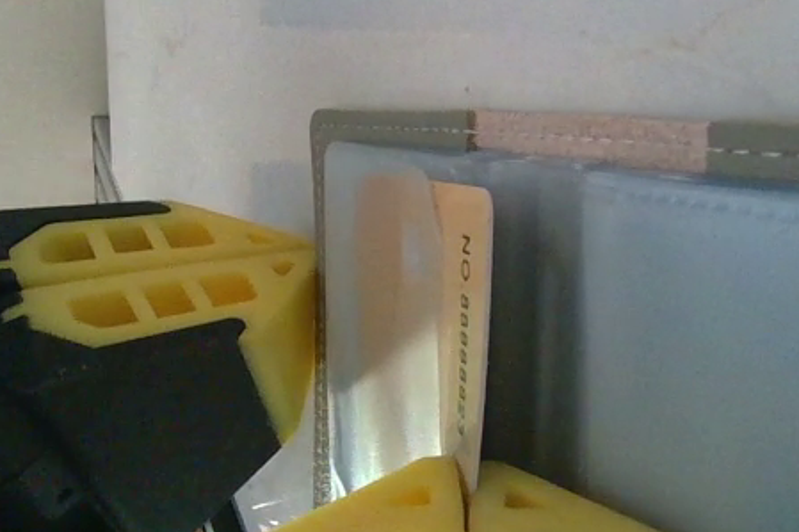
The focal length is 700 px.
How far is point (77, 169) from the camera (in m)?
0.548
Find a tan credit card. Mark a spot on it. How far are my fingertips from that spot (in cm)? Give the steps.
Where the fingertips would meet: pixel (471, 497), depth ≈ 9.4 cm
Tan credit card: pixel (461, 203), depth ≈ 9.2 cm
Ahead = object depth - fingertip depth = 9.2 - 9.4 = -0.2 cm
Right of the fingertips ≈ -0.1 cm
Down from the fingertips ≈ -3.9 cm
Total distance = sqrt(ahead^2 + right^2 + down^2) = sqrt((-0.2)^2 + (-0.1)^2 + (-3.9)^2) = 3.9 cm
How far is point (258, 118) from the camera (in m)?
0.198
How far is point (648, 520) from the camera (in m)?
0.082
